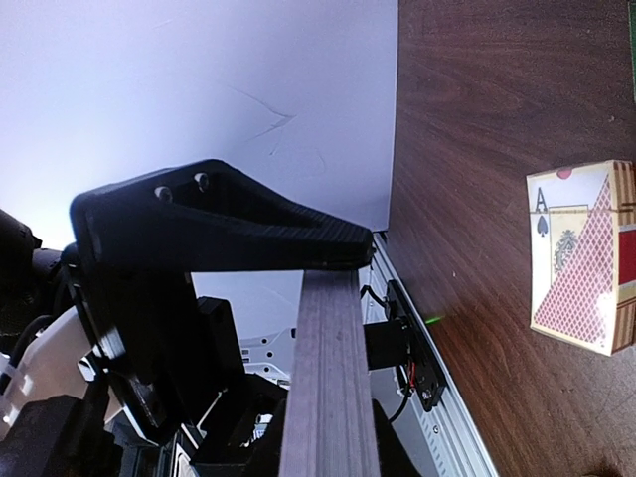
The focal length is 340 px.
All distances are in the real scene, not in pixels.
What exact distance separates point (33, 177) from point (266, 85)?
1.543 feet

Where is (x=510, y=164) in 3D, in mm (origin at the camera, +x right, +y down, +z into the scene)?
(134, -51, 211)

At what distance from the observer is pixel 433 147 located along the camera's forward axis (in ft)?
1.097

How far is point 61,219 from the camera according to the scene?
0.511 meters

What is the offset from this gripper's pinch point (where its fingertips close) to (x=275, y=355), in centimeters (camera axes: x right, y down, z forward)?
(-5.7, 8.4, 28.1)

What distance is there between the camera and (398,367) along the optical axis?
19.25 inches

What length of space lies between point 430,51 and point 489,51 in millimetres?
105

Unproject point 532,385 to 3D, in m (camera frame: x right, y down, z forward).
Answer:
(0.149, 0.106, 0.192)

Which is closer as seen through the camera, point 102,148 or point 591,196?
point 591,196

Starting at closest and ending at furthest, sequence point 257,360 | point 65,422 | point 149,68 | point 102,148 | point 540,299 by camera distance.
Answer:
point 65,422 → point 540,299 → point 257,360 → point 149,68 → point 102,148

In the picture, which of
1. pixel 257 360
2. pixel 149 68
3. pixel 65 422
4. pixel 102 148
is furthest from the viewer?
pixel 102 148

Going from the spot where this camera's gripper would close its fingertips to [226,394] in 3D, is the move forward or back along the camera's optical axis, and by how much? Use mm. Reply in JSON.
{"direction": "forward", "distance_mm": 65}

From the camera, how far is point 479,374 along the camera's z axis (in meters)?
0.266

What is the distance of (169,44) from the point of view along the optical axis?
0.392 meters

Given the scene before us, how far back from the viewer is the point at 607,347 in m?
0.113

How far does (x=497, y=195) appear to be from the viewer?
0.762ft

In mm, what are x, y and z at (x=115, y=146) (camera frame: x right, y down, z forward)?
(-334, -144, 459)

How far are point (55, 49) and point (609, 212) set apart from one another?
0.661m

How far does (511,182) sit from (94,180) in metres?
0.595

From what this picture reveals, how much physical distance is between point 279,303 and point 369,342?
260 millimetres

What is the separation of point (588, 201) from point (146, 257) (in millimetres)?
180

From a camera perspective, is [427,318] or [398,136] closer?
[427,318]

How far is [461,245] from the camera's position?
29.6 centimetres

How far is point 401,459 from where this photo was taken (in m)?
0.056

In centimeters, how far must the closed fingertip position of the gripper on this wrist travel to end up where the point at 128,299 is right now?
7.4

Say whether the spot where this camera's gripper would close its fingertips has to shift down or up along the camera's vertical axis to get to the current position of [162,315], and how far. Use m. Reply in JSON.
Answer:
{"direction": "up", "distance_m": 0.025}
